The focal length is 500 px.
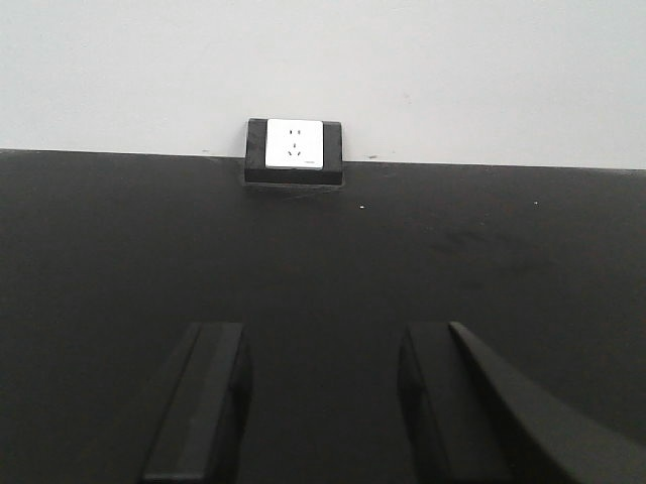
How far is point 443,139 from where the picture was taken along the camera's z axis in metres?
0.822

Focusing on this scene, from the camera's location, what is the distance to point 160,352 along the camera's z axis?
458 millimetres

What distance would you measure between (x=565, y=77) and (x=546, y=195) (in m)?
0.186

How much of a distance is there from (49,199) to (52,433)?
38.9 cm

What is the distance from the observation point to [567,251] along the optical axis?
2.089 feet

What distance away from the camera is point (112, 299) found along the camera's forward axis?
514 millimetres

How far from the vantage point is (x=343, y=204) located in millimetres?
710

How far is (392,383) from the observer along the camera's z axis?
0.441 meters

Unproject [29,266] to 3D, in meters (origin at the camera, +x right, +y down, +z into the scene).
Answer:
(-0.323, 0.044, 0.553)

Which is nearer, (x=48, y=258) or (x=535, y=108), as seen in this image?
(x=48, y=258)

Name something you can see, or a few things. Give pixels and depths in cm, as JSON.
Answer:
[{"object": "white wall socket", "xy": [294, 143], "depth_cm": 76.0}]

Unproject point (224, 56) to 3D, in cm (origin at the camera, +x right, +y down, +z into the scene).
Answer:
(-14.5, -25.2, 73.8)

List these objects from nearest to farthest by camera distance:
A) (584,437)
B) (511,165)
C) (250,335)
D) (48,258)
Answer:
(584,437)
(250,335)
(48,258)
(511,165)

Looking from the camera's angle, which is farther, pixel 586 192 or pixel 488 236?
pixel 586 192

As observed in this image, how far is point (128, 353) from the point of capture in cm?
45.5

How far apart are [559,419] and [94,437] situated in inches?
15.46

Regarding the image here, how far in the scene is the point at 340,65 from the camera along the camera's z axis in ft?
2.461

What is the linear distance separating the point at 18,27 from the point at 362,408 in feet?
2.282
